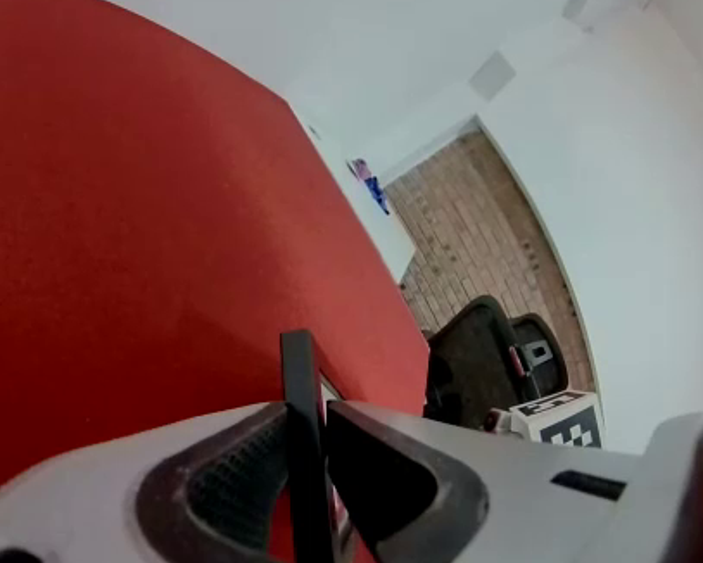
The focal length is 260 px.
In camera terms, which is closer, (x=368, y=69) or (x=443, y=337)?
(x=368, y=69)

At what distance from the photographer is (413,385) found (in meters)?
0.45

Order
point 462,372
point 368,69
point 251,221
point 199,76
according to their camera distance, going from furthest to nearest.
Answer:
point 462,372, point 368,69, point 199,76, point 251,221

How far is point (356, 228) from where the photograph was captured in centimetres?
58.2

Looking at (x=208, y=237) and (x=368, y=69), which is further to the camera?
(x=368, y=69)

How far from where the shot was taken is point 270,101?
0.52 metres

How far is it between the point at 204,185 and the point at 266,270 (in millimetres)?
101

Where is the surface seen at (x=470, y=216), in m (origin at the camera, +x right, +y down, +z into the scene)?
(0.724, -0.384, 1.525)

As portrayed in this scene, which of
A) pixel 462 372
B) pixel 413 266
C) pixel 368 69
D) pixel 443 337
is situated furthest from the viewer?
pixel 413 266

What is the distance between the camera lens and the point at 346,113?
0.87 metres

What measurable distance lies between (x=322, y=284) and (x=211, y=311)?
17.3 centimetres

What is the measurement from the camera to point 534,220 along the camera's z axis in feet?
4.68

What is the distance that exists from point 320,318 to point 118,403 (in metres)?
0.21

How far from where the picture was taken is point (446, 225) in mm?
1571

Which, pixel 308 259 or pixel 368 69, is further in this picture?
pixel 368 69

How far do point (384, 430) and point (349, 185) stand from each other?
2.469ft

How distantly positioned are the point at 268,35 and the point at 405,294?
153.3 centimetres

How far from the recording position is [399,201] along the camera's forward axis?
160.7cm

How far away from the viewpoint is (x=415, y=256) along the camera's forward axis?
1.66 m

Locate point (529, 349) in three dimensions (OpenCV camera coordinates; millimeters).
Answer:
(542, 203, 728)

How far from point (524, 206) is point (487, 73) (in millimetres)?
760

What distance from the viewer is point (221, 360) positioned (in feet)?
0.51

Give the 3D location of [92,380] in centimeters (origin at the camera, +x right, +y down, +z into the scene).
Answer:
(-11.8, 4.8, 8.1)
